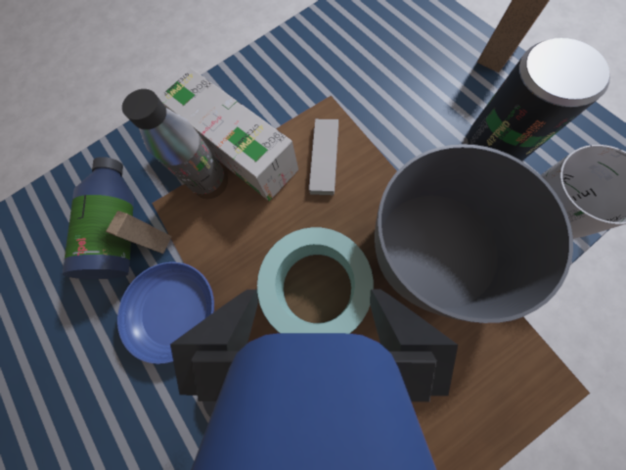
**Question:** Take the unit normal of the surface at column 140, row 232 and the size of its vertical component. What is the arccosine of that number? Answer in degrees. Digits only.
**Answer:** 90

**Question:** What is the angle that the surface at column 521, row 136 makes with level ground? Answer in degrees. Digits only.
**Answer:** 90

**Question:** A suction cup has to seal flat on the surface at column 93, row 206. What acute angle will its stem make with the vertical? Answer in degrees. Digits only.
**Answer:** 21

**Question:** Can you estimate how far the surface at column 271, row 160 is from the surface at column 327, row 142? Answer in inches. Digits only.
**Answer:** 3.7

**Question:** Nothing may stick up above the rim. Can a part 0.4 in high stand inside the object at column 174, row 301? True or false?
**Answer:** true

